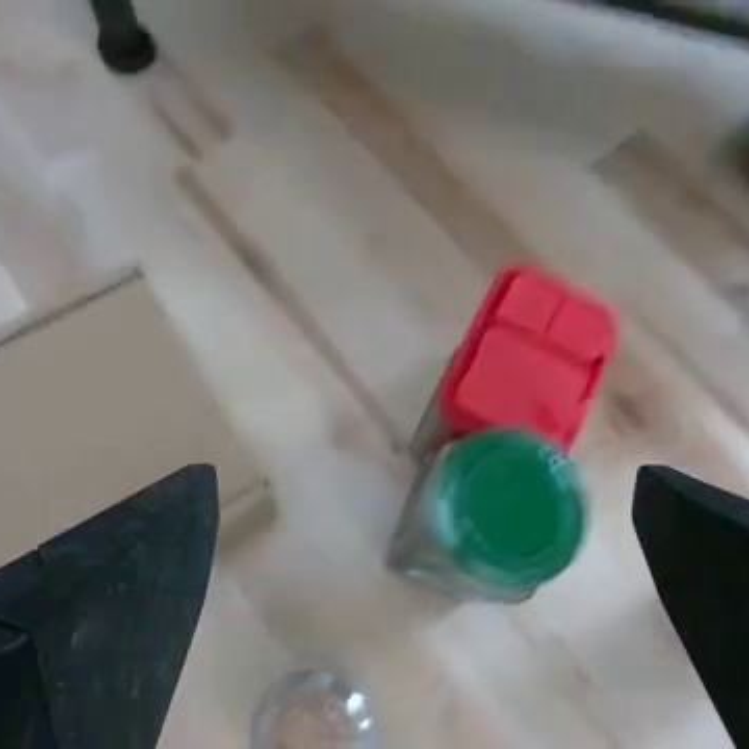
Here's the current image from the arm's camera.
If only the right half of the picture were blacked out, would the red boxy container at (523, 356) be mostly blacked out too?
A: yes
B: no

A

Two claims: the green-lidded jar at (498, 510) is to the left of the pale jar at (308, 714), or the green-lidded jar at (498, 510) is to the right of the pale jar at (308, 714), from the camera's view. Which direction appears in the true claim: left or right?
A: left
B: right

B

Would a coin placed midway between the pale jar at (308, 714) and the green-lidded jar at (498, 510) be on the right of the green-lidded jar at (498, 510) in the photo?
A: yes
B: no

B

